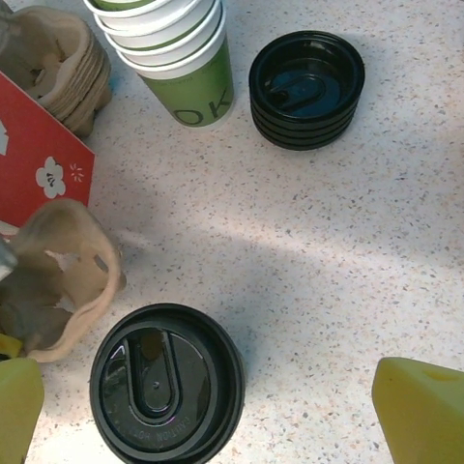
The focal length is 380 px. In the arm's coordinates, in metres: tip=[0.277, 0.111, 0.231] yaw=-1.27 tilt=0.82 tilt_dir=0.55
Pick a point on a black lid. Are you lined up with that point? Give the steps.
Black lid: pixel (167, 376)
Where the gripper would land if it went straight down: (275, 367)
Error right in the image ≈ -0.047 m
Error up in the image ≈ -0.003 m
Image right, in the arm's axes = (cos(yaw), sin(yaw)) = (cos(-1.27), sin(-1.27)) = (0.296, -0.955)
Image up, in the arm's axes = (-sin(yaw), cos(yaw)) = (0.955, 0.296)
Move = error right × image right + error up × image up = -0.047 × (0.296, -0.955) + (-0.003) × (0.955, 0.296) = (-0.017, 0.044) m
New position = tip + move = (0.277, 0.111) + (-0.017, 0.044) = (0.260, 0.155) m
Length of the move = √((-0.017)² + 0.044²) = 0.047 m
Lined up (within 0.02 m)? 0.047 ≥ 0.02, so no
